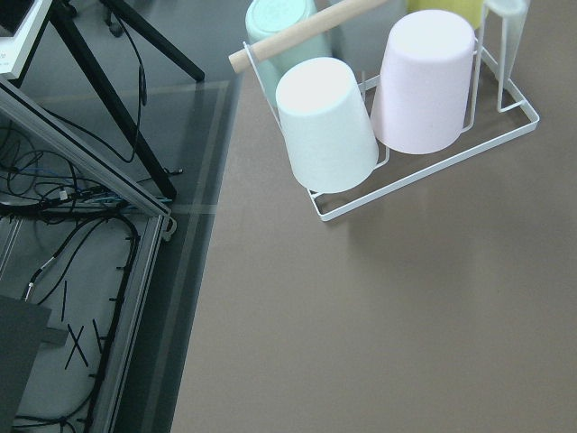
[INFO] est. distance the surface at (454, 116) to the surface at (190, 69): 59.8 in
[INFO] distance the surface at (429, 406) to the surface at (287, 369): 4.8 in
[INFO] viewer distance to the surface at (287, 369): 14.9 in
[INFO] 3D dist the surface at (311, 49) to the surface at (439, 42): 4.2 in
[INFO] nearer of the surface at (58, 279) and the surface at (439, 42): The surface at (439, 42)
